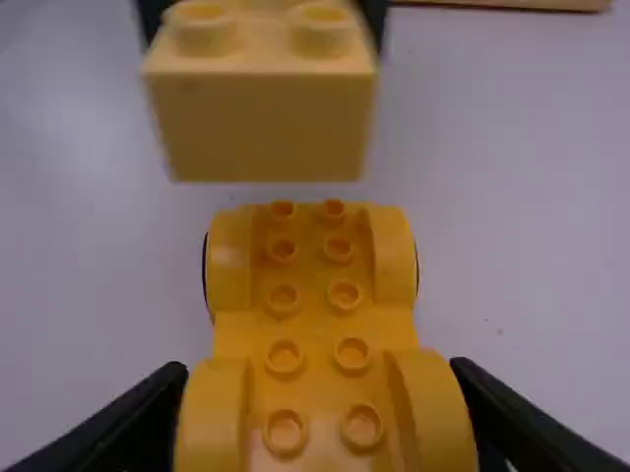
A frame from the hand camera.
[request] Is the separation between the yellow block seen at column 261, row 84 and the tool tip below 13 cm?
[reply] Yes.
